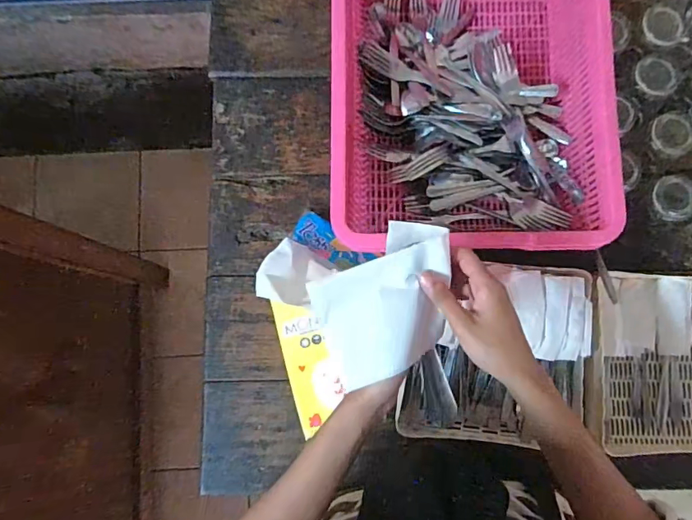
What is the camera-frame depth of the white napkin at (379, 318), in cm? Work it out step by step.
Edges: (390, 223), (388, 379)
Actual size across the view: about 12.7 cm
Size in pixels = sqrt((390 - 388)^2 + (379 - 223)^2) = 156 px
Focal length: about 470 px
Distance from the camera = focal length * actual size / size in pixels = 470 * 12.7 / 156 = 38.3 cm
